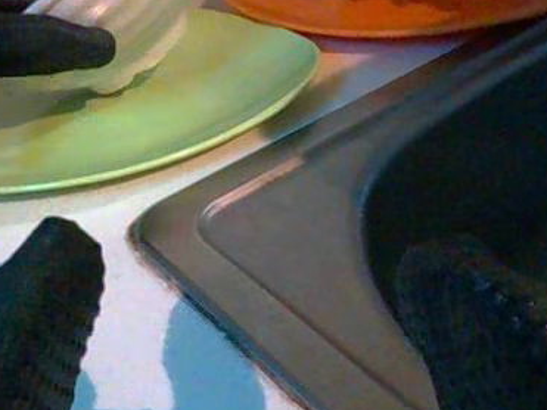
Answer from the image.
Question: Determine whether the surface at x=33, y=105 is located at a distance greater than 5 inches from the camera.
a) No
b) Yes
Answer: b) Yes

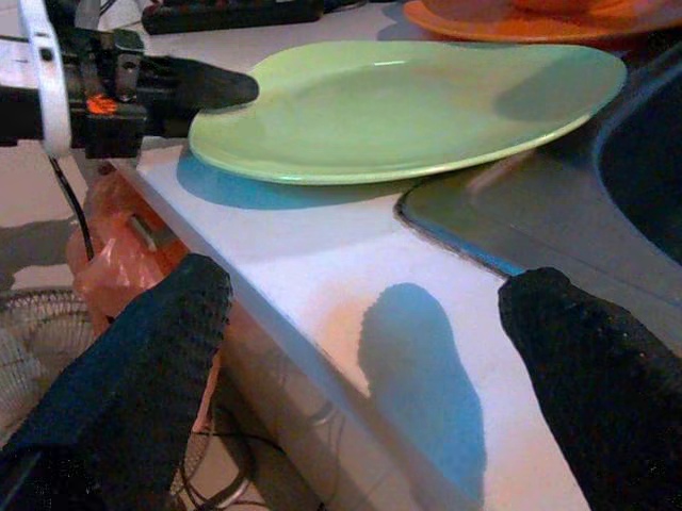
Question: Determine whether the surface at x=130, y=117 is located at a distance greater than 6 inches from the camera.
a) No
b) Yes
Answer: b) Yes

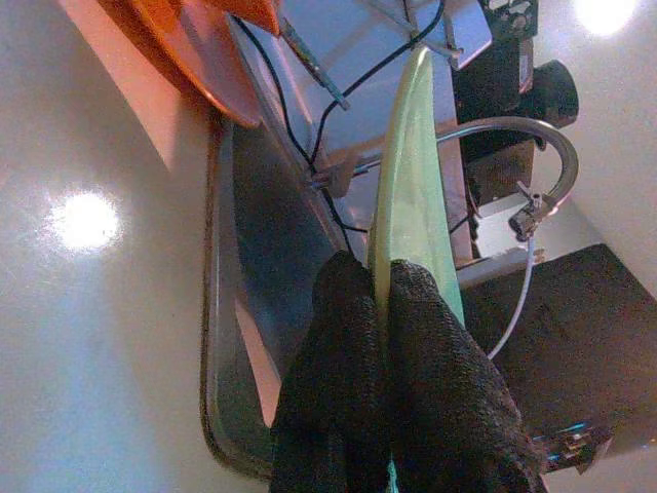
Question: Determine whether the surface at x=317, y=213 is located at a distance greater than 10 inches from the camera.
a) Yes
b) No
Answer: a) Yes

